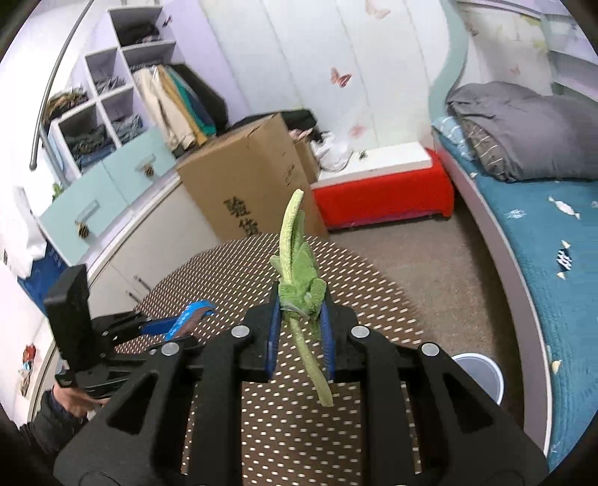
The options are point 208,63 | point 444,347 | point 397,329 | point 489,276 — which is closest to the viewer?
point 397,329

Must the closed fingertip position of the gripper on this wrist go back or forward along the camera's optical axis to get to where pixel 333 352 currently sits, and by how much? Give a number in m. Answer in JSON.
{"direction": "back", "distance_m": 0.063}

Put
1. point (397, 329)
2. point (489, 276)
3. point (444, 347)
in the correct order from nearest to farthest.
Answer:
point (397, 329) < point (444, 347) < point (489, 276)

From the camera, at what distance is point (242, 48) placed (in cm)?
106.7

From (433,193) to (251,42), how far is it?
139.2cm

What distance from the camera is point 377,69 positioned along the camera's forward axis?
1.031m

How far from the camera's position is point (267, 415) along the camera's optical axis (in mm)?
180

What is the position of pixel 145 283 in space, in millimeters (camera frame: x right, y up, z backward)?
(-602, -206, -733)

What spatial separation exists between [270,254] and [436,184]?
105.0cm

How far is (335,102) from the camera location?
4.033 ft

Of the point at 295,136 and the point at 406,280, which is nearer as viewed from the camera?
the point at 406,280

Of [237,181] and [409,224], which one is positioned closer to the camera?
[237,181]

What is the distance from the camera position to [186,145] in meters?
1.005

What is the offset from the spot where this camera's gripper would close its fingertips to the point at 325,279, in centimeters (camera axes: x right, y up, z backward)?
(3.3, -2.8, -17.2)

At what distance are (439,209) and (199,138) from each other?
135.9cm

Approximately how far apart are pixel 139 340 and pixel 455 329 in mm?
1042

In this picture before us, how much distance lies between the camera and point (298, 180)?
104.7cm

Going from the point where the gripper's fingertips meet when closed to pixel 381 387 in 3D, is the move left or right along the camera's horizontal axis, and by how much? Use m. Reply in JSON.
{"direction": "right", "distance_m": 0.020}

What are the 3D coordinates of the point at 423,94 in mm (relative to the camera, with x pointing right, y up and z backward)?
(725, 802, -1045)

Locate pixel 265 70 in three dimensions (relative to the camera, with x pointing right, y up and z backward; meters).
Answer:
(-0.211, 0.982, -1.156)

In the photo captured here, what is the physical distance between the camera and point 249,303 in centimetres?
31.7

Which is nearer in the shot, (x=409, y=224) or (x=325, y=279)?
(x=325, y=279)

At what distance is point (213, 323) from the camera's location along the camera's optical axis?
0.308 m

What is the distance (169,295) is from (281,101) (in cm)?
129.9

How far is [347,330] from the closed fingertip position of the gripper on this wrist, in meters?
0.056

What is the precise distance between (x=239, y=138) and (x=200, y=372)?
816mm

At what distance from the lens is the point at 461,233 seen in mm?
1066
